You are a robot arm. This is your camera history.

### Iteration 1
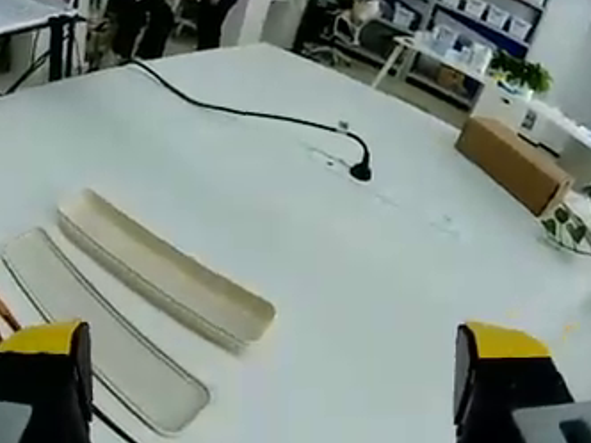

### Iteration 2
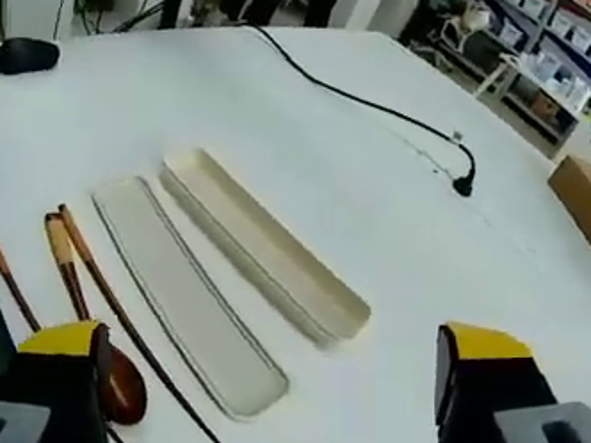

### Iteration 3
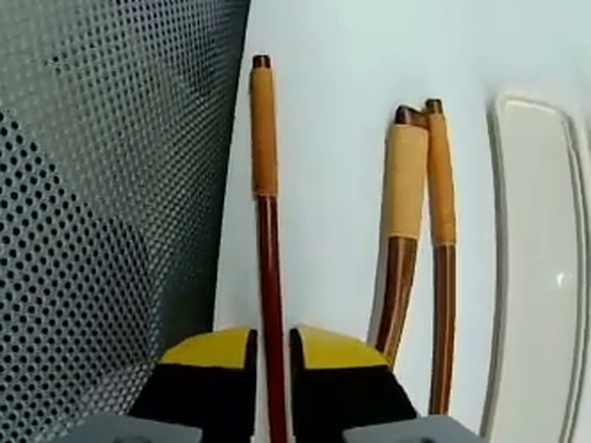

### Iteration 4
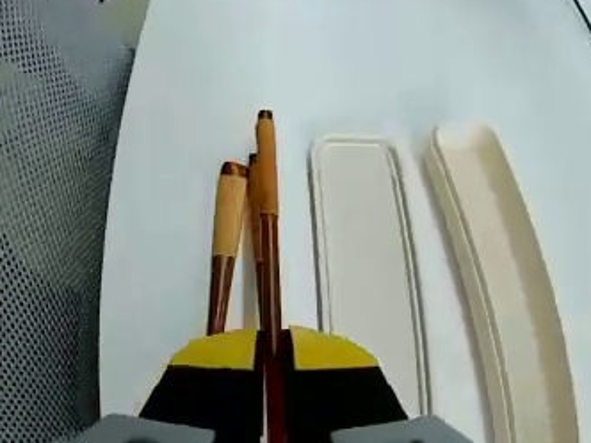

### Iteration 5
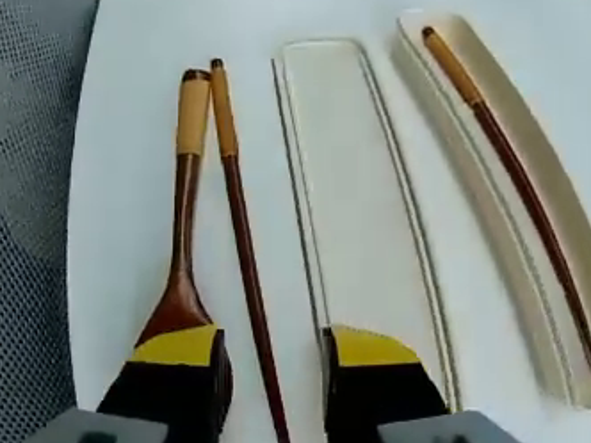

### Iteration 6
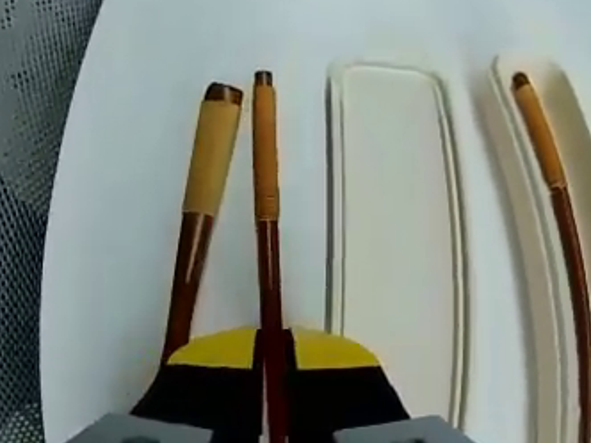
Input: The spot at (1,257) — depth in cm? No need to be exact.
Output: 13
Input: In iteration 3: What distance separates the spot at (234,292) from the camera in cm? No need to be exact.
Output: 13
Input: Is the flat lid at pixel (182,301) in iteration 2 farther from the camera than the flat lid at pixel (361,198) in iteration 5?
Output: Yes
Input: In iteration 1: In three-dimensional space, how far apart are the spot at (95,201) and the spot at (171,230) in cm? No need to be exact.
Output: 9
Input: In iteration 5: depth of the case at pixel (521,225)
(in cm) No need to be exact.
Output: 17
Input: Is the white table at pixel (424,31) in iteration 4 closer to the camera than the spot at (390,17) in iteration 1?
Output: Yes
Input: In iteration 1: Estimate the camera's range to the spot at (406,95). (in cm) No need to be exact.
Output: 437
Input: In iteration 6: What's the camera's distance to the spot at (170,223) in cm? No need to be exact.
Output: 14
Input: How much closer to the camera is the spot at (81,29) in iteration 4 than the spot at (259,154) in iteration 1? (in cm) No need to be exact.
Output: 40
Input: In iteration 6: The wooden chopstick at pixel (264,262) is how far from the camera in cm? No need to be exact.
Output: 13
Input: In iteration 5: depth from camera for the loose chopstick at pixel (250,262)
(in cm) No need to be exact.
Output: 16
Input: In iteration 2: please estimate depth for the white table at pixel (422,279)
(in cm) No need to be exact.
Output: 41
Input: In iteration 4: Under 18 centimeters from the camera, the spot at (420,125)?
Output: No
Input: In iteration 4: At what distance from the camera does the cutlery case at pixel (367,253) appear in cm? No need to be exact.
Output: 21
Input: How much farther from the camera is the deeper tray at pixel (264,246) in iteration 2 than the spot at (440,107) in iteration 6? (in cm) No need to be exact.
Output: 19
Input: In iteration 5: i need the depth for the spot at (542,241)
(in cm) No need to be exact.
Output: 17
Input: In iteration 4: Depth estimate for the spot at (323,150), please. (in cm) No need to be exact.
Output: 23
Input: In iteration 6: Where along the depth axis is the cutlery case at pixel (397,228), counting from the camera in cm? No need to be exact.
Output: 14
